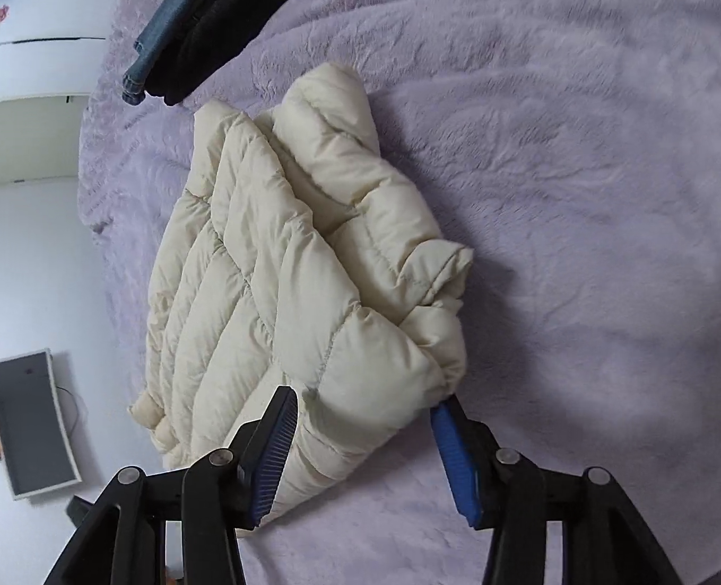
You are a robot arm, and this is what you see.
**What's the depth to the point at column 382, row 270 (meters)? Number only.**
0.128

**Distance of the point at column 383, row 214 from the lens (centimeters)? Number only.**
13.2

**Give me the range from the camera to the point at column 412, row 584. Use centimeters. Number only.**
15.1

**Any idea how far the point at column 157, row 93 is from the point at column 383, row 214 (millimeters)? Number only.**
389

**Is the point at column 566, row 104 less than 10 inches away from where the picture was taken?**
yes

